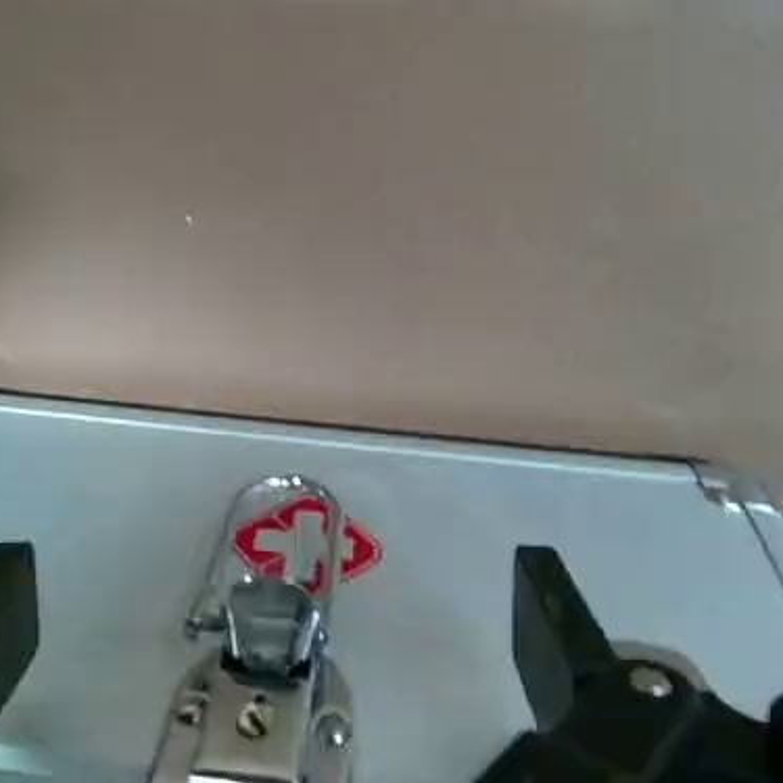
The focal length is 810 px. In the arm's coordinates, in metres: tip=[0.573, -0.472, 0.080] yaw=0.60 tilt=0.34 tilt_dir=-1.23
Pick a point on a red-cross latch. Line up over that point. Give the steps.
Red-cross latch: pixel (280, 556)
Where the gripper would land: (280, 558)
Error right in the picture ≈ -0.005 m
Error up in the picture ≈ -0.021 m
Picture right, in the arm's axes = (cos(yaw), sin(yaw)) = (cos(0.60), sin(0.60)) = (0.825, 0.565)
Picture up, in the arm's axes = (-sin(yaw), cos(yaw)) = (-0.565, 0.825)
Move = error right × picture right + error up × picture up = -0.005 × (0.825, 0.565) + (-0.021) × (-0.565, 0.825) = (0.008, -0.020) m
Goal = tip + move = (0.573, -0.472) + (0.008, -0.020) = (0.581, -0.492) m
Distance to move = √(0.008² + (-0.020)²) = 0.022 m
Already lined up (within 0.02 m)? 0.022 ≥ 0.02, so no
